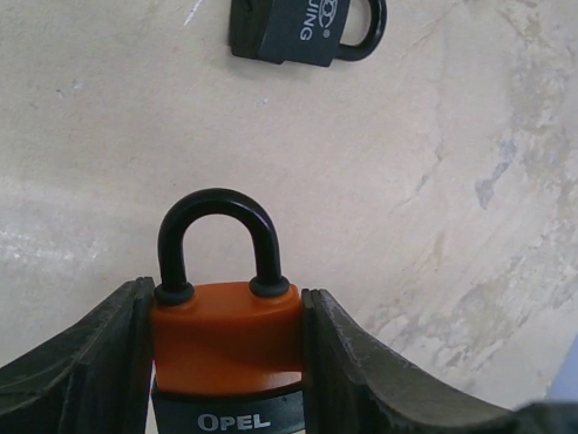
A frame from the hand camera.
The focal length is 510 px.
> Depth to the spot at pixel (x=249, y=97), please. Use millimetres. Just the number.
247
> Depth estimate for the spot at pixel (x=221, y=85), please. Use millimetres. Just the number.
235
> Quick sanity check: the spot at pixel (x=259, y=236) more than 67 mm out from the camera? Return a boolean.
True
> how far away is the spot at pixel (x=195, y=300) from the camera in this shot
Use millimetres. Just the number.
134
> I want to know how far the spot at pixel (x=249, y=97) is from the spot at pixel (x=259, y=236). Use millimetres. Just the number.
131
